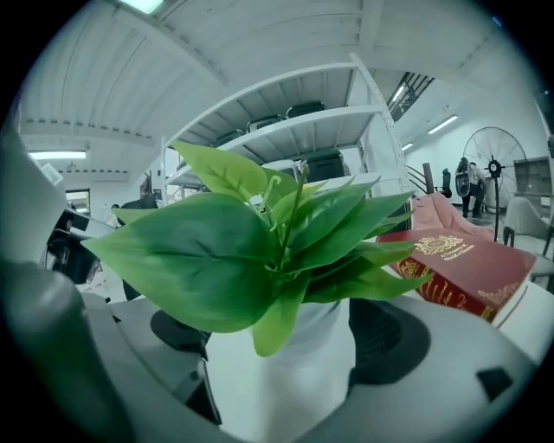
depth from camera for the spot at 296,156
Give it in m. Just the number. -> 1.25
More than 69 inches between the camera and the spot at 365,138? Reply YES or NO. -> NO
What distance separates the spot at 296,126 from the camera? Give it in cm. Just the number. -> 72
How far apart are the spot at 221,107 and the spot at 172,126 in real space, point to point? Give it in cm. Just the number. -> 152
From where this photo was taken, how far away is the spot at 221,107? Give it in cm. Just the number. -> 82
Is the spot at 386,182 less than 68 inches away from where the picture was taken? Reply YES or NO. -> YES
